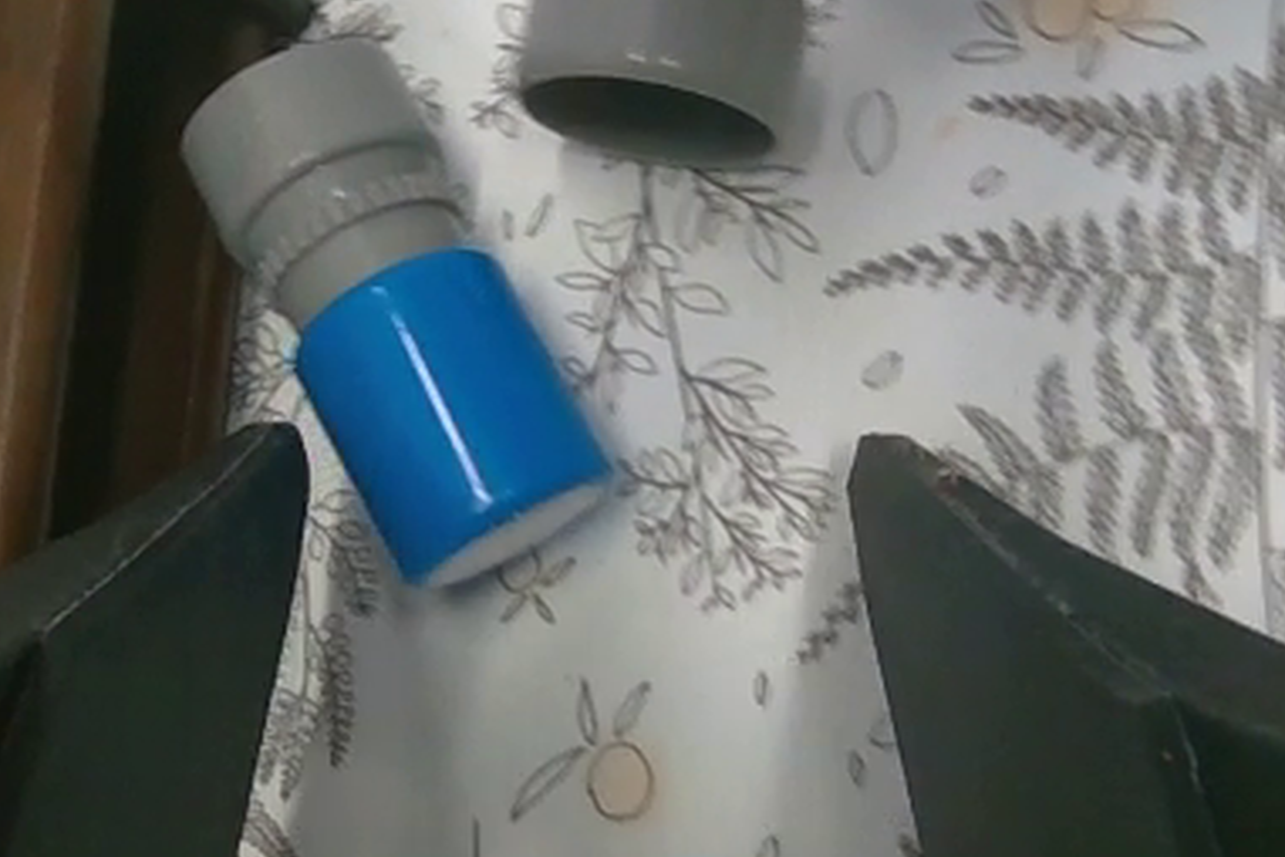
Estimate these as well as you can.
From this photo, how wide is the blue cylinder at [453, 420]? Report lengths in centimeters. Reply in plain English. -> The physical width of the blue cylinder at [453, 420] comes out to 2.5cm.
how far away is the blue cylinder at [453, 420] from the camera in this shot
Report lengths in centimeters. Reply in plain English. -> In camera coordinates, the blue cylinder at [453, 420] has a depth of 14.2cm.
